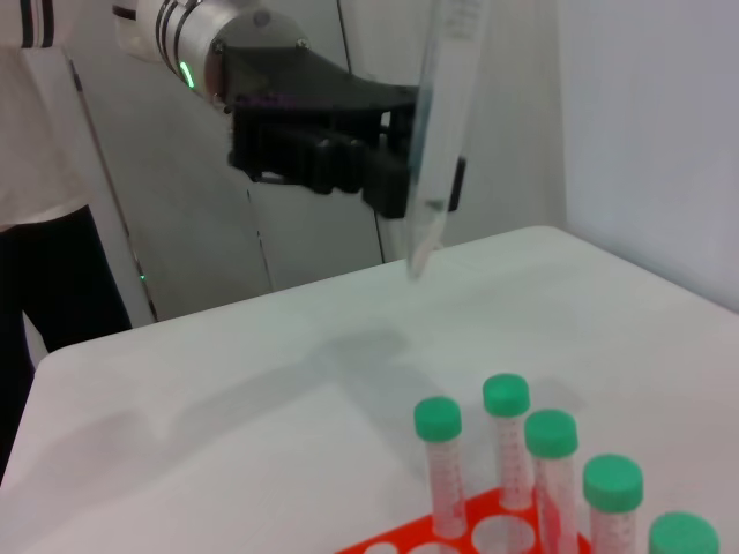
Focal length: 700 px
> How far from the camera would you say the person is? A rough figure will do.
I'd estimate 1.14 m.
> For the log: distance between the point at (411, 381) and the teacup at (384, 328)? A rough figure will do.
I don't see any teacup in this image.
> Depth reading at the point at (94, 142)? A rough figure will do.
1.81 m or so.
